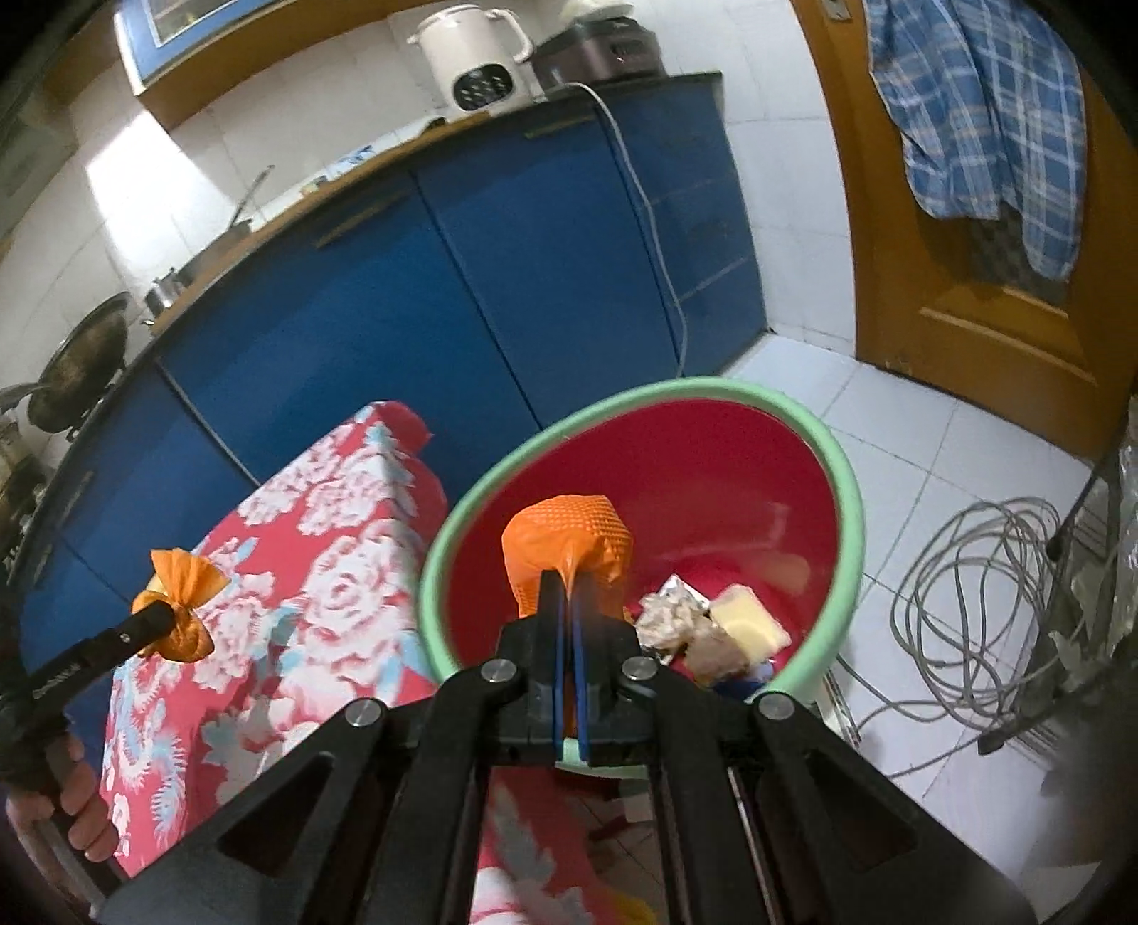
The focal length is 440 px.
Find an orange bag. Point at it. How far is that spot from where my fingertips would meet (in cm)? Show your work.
Where the fingertips would meet: pixel (570, 591), depth: about 12.9 cm
Orange bag: pixel (569, 551), depth: about 12.1 cm
Ahead = object depth - fingertip depth = 12.1 - 12.9 = -0.8 cm
Right of the fingertips: about 0.0 cm
Down from the fingertips: about -1.4 cm
Straight-line distance = sqrt(ahead^2 + right^2 + down^2) = sqrt((-0.8)^2 + 0.0^2 + (-1.4)^2) = 1.6 cm
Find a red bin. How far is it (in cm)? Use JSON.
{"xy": [838, 497], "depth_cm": 17.7}
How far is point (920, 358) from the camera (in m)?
0.762
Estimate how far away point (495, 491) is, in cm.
30.7
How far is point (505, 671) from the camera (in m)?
0.077
